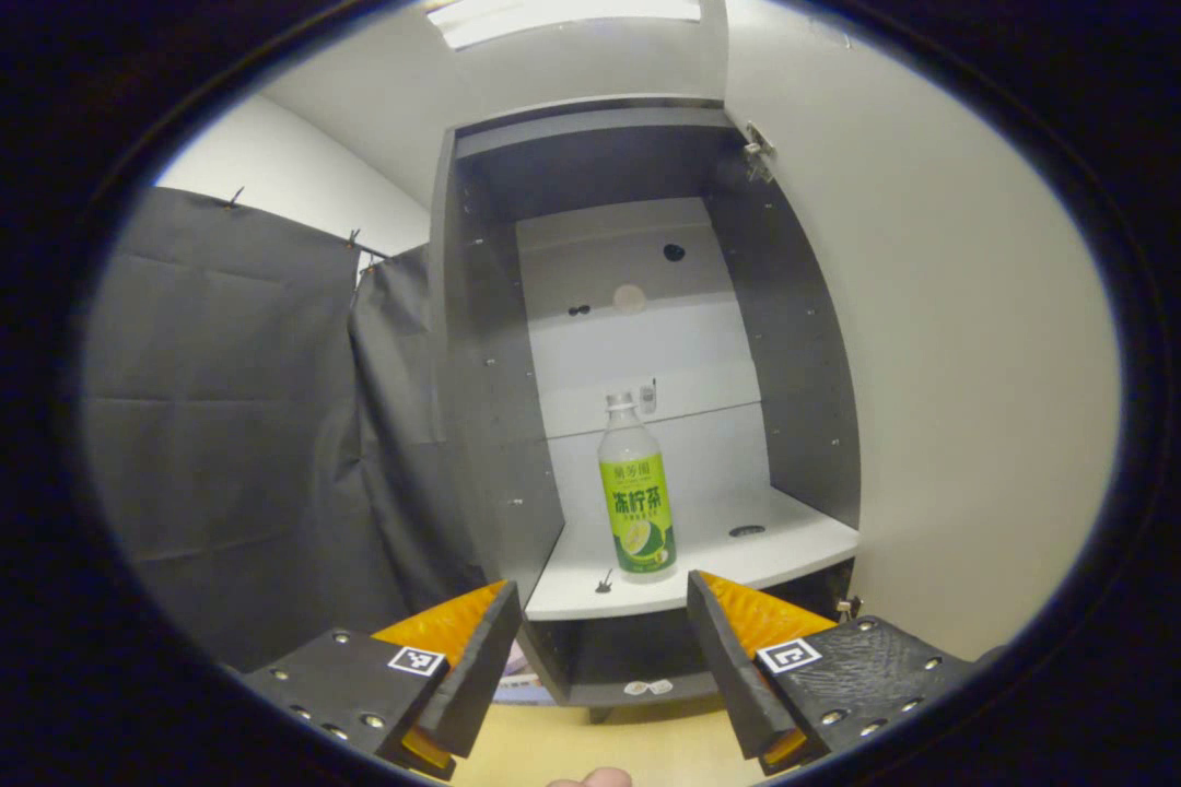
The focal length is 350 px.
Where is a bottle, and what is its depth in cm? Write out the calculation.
Position in the image: (631, 457)
Endpoints: (605, 490), (665, 480)
Size in the image = √((665 - 605)² + (490 - 480)²) = 61 px
Physical size ≈ 6.0 cm
Depth = focal length × physical size / size in the image = 350 × 6.0 / 61 = 34.4 cm
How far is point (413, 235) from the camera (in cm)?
204.5
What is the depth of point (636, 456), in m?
0.325
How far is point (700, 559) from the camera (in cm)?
36.4
